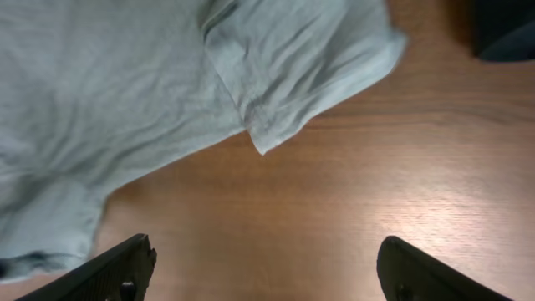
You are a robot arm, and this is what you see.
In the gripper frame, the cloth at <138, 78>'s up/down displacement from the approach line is 3.0 cm up.
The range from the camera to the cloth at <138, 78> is 23.8 cm.
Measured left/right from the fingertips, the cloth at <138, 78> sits 11.3 cm to the left.
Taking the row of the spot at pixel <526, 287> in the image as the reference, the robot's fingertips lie above it.
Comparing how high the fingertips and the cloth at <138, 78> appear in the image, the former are lower.
